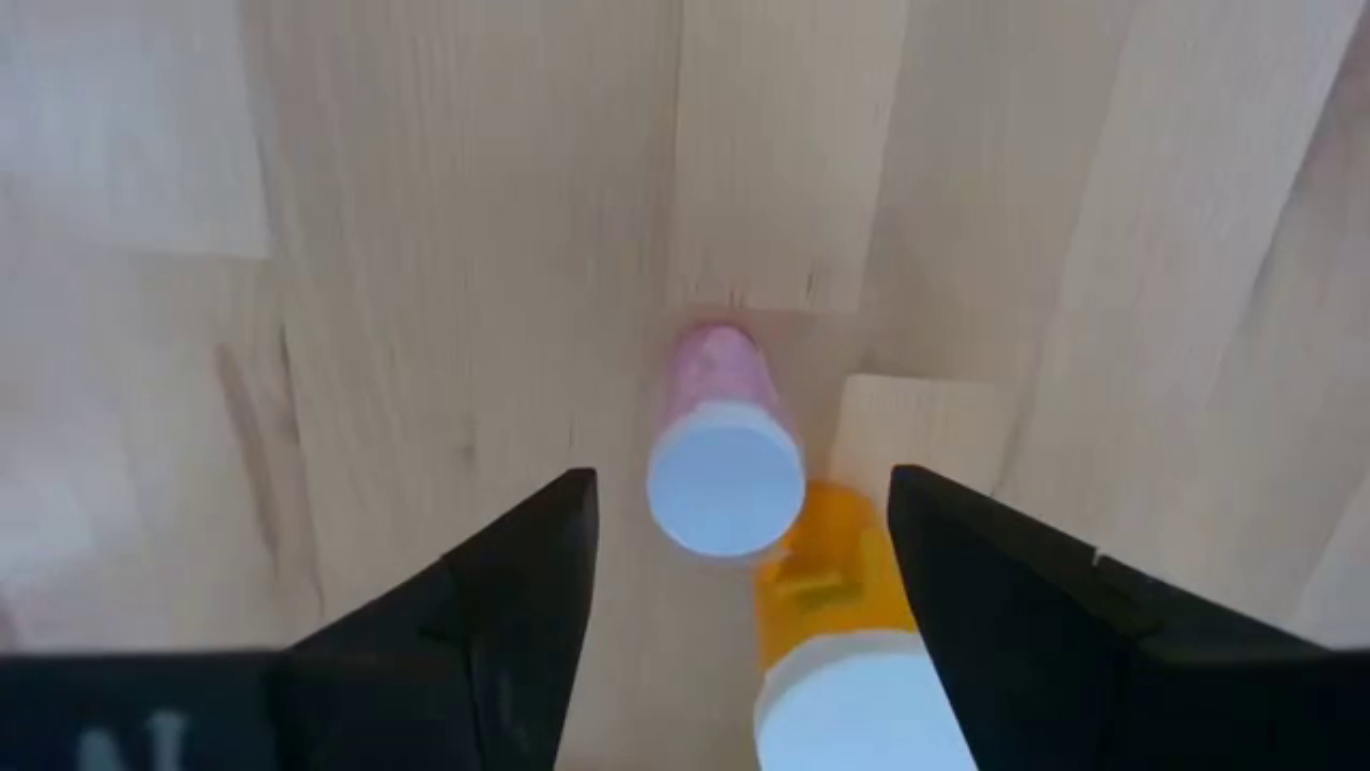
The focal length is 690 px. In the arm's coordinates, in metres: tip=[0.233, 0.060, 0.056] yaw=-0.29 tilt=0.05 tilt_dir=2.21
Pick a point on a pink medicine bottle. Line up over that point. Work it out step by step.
Pink medicine bottle: pixel (718, 437)
Where the gripper would land: (751, 489)
Error right in the picture ≈ -0.006 m
Error up in the picture ≈ 0.009 m
Picture right, in the arm's axes = (cos(yaw), sin(yaw)) = (cos(-0.29), sin(-0.29)) = (0.958, -0.286)
Picture up, in the arm's axes = (-sin(yaw), cos(yaw)) = (0.286, 0.958)
Move = error right * picture right + error up * picture up = -0.006 * (0.958, -0.286) + 0.009 * (0.286, 0.958) = (-0.003, 0.010) m
Goal = tip + move = (0.233, 0.060) + (-0.003, 0.010) = (0.230, 0.070) m
Length of the move = sqrt((-0.003)^2 + 0.010^2) = 0.010 m
Lined up before the move (within 0.02 m)? 0.010 < 0.02, so yes
